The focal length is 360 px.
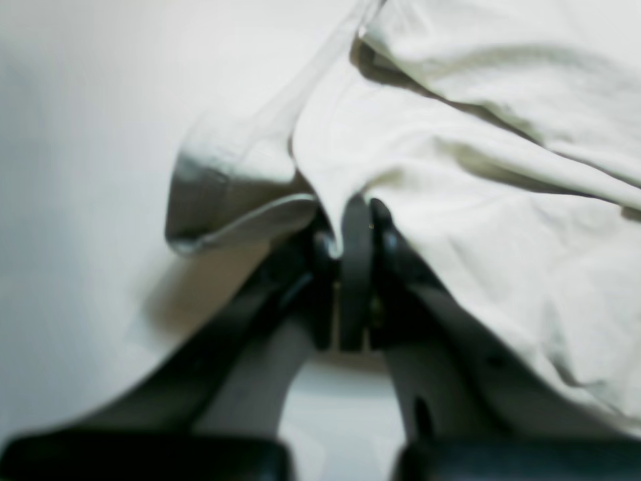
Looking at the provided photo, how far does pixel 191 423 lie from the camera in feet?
0.163

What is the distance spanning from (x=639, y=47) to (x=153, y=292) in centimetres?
41.9

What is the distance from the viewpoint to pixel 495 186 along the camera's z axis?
215 millimetres

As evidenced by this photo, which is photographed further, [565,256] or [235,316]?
[565,256]

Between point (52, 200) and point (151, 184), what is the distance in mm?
52

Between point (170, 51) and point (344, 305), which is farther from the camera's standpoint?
point (170, 51)

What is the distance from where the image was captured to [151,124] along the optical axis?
0.749 feet

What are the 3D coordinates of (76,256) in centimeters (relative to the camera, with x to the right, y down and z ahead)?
(-13.3, 0.9, 20.7)

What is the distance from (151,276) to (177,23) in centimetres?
16.8

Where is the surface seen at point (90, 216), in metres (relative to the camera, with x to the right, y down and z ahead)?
(-0.129, -0.014, 0.212)

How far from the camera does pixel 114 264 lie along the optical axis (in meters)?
0.208

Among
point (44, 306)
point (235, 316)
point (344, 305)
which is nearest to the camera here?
point (235, 316)

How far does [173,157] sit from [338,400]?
174 millimetres

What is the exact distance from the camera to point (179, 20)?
0.247 metres

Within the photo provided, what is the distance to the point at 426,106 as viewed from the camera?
0.219 metres

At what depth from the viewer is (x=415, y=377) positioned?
0.263 feet

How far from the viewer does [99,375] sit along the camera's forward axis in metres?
0.194

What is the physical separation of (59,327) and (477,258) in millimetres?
227

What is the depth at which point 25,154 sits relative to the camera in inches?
8.49

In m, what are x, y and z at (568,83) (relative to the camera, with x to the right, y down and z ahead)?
(0.165, -0.104, 0.230)

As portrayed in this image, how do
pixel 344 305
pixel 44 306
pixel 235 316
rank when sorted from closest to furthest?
pixel 235 316 → pixel 344 305 → pixel 44 306

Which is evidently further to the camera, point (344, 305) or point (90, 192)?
point (90, 192)

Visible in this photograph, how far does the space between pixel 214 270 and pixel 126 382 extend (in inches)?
2.85
